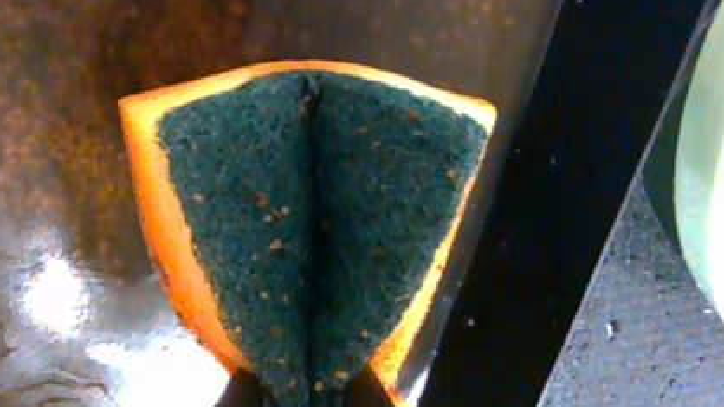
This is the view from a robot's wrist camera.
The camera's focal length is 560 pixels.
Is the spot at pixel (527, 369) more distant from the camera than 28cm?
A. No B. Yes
A.
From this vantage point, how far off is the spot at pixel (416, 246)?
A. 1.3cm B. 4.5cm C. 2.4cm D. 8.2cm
D.
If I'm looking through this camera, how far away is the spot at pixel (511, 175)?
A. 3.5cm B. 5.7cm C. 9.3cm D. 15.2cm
D.
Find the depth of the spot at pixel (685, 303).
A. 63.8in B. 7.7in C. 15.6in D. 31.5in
B.
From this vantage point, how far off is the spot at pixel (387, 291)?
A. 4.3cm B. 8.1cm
B.
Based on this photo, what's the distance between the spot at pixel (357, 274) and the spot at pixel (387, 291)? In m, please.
0.005m
